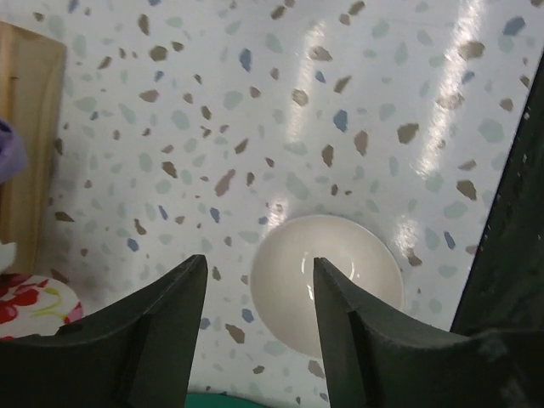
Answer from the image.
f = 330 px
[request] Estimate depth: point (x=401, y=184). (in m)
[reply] 0.288
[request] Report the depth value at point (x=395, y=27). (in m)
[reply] 0.269
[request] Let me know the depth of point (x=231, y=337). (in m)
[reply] 0.349
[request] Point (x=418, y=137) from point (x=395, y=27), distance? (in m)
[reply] 0.092
